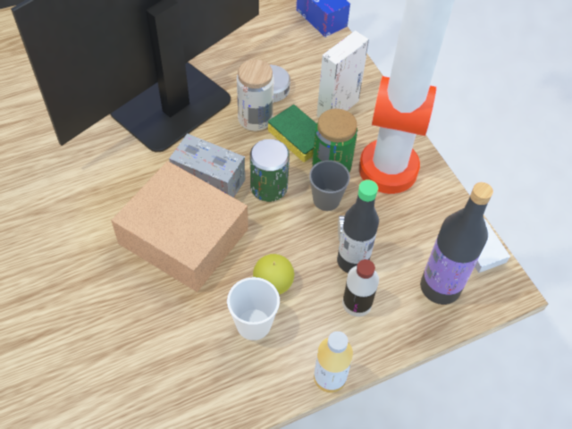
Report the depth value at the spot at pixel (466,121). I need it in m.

Relative to the camera, the spot at pixel (466,121) sits at a depth of 2.48 m.

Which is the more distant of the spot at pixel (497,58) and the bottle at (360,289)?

When the spot at pixel (497,58) and the bottle at (360,289) are compared by camera distance, the farther is the spot at pixel (497,58).

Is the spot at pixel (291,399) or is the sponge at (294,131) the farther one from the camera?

Between the spot at pixel (291,399) and the sponge at (294,131), the one lying at greater depth is the sponge at (294,131).

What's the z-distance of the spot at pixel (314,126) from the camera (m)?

From where the picture was taken, the spot at pixel (314,126) is about 1.49 m away.

